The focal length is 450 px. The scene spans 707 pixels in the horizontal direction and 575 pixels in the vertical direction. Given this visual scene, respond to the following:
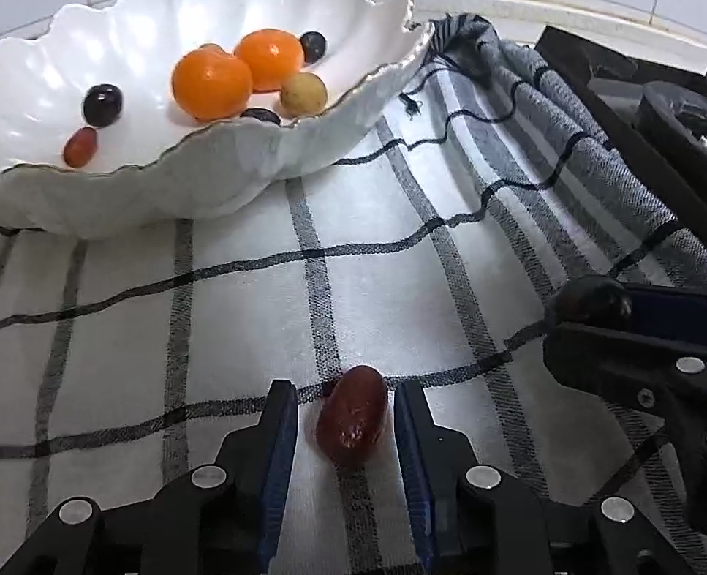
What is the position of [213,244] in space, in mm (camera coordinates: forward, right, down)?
(186, -60, -18)

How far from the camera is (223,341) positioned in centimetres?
15.6

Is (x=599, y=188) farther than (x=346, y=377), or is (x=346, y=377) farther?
(x=599, y=188)

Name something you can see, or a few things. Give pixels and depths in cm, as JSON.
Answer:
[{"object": "red fruit", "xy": [352, 426], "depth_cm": 12.5}]

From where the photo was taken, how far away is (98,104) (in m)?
0.224

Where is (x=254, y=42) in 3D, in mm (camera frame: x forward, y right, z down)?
(240, -60, -149)

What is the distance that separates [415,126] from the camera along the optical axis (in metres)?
0.253

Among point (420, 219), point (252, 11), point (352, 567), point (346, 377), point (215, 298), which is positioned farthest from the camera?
point (252, 11)

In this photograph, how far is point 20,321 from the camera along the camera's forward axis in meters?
0.154

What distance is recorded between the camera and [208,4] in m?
0.289

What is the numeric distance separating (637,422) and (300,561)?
114mm

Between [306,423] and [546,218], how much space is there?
13.5 centimetres

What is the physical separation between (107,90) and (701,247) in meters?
0.318

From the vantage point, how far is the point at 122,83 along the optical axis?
26.6 centimetres

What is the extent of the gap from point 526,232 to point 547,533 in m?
0.135

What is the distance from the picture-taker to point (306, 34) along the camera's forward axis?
0.861 ft

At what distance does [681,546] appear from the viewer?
0.312ft

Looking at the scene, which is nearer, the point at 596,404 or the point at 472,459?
the point at 472,459
